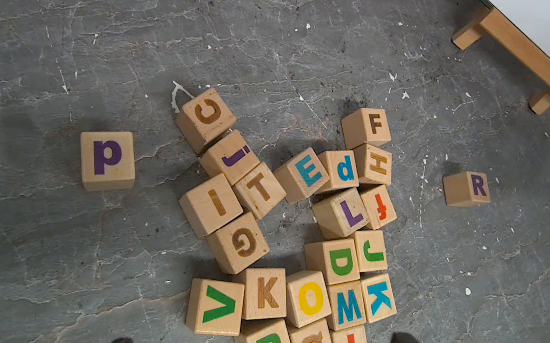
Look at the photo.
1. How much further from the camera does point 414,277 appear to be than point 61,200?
Point 414,277 is farther from the camera than point 61,200 by 0.114 m.
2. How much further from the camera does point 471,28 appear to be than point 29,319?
Point 471,28 is farther from the camera than point 29,319 by 0.233 m.
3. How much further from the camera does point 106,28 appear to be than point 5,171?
Point 106,28 is farther from the camera than point 5,171 by 0.047 m.
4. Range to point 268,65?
From the look of it, point 268,65 is 0.306 m from the camera.
